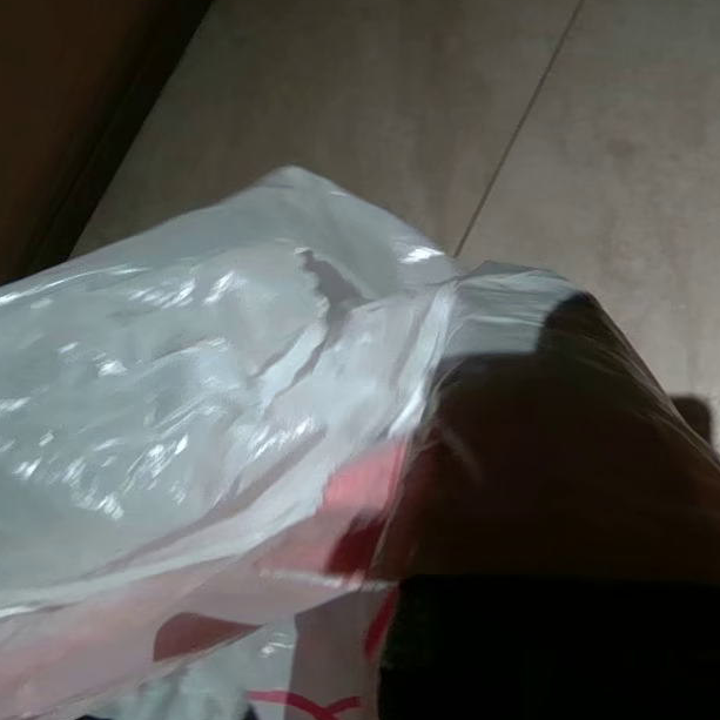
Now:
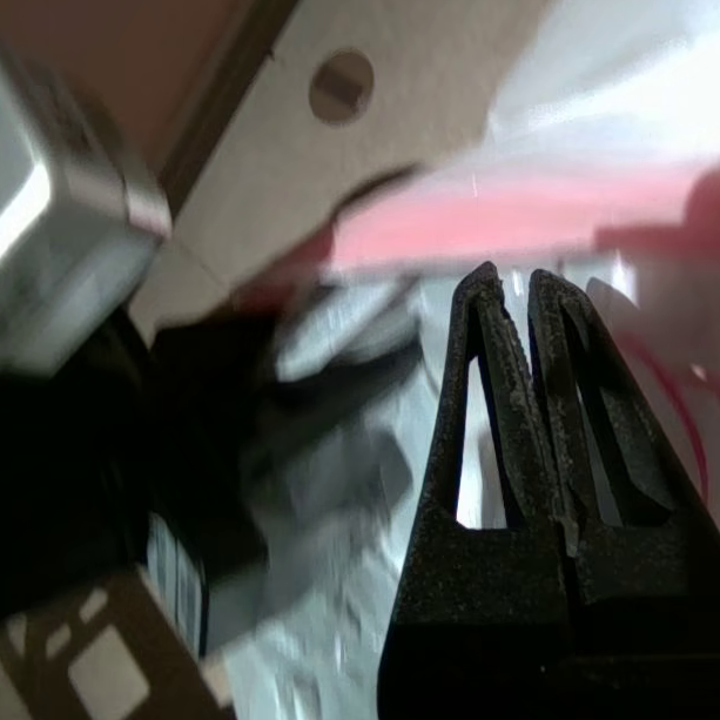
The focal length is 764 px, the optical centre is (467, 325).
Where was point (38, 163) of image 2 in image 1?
out of view
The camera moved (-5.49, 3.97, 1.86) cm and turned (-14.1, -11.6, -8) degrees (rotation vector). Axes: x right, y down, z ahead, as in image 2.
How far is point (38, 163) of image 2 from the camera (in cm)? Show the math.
In image 1: out of view, so can't triangulate
Estimated depth: about 10.8 cm
